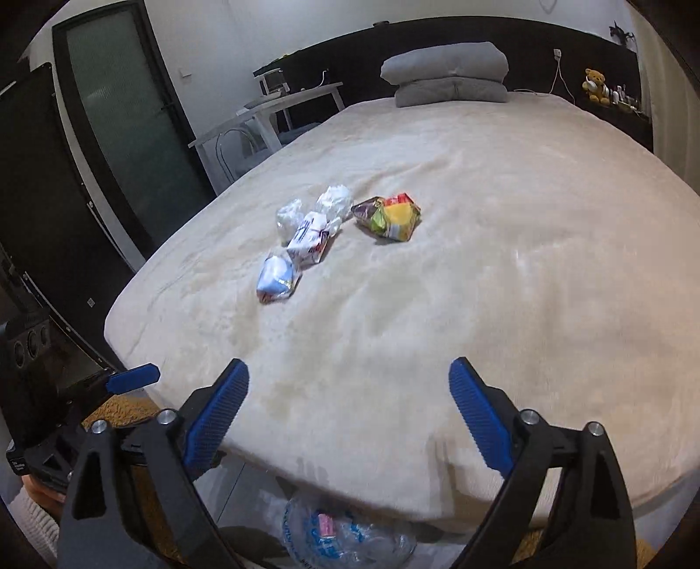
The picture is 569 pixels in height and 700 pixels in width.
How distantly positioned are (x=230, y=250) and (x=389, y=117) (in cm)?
92.2

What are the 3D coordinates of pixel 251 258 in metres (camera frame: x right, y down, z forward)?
(-0.138, -0.046, 0.371)

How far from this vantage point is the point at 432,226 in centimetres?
30.5

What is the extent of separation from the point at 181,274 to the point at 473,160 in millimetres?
547

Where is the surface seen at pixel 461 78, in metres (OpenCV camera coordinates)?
(0.579, -1.069, 0.944)

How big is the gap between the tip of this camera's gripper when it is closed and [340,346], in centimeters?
10.6

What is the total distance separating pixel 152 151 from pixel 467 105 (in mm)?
1663

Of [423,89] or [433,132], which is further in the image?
[423,89]

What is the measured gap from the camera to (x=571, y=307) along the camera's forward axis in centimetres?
17.2

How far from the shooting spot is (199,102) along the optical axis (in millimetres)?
1254

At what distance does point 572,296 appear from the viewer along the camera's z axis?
178 mm

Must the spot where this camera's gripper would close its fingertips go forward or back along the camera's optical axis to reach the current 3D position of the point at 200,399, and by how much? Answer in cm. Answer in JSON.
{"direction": "back", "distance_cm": 5.0}

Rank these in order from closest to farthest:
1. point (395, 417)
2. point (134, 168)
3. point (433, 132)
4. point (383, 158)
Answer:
point (395, 417) < point (383, 158) < point (433, 132) < point (134, 168)

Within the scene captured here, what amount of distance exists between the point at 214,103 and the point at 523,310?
2065 millimetres

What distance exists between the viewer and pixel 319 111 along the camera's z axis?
174.8 centimetres

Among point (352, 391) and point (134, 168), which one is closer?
point (352, 391)

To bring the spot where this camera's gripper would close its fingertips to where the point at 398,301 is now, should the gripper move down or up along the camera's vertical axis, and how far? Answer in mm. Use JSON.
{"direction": "up", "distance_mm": 26}

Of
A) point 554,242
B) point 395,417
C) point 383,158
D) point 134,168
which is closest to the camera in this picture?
point 395,417

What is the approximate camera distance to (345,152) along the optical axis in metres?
0.653

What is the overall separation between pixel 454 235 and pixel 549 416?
0.212m

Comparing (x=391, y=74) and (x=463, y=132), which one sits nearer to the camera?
(x=463, y=132)

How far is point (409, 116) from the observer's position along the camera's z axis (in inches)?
34.80

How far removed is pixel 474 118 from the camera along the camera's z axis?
67.1 cm

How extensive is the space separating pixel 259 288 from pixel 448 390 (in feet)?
0.716

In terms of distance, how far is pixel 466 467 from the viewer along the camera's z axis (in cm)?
14.2

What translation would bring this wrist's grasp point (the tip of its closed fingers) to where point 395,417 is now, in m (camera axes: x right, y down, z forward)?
(0.035, 0.058, 0.053)

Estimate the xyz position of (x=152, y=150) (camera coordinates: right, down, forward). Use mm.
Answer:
(-1112, -800, 1080)
